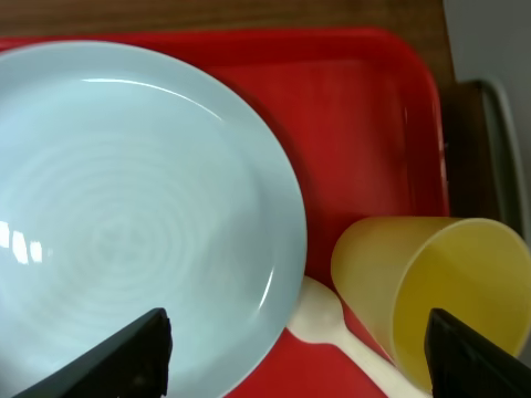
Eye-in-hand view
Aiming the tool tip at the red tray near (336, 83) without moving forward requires 2.2 centimeters to the right and 4.0 centimeters up.
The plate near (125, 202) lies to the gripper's left.
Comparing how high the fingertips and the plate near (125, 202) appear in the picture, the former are lower.
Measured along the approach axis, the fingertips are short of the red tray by 15.7 centimeters.
